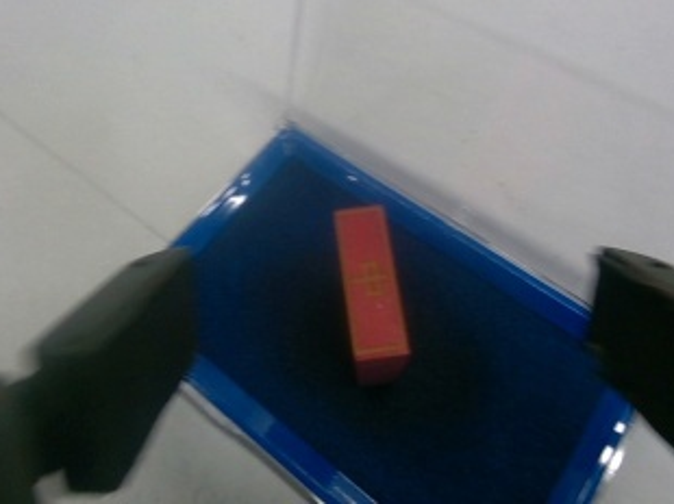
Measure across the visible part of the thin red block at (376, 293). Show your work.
Real span: about 1.0 cm
Opposite edges: (347, 298), (399, 291)
Apparent span = sqrt((399 - 347)^2 + (298 - 291)^2) = 52 px
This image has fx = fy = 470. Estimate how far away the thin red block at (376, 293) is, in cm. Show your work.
Depth = focal length * real span / apparent span = 470 * 1.0 / 52 = 9.0 cm
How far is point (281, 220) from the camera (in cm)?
14.9
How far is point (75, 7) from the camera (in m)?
0.22
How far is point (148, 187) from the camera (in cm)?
17.4
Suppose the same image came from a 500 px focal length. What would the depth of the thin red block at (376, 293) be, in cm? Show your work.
Depth = focal length * real span / apparent span = 500 * 1.0 / 52 = 9.6 cm
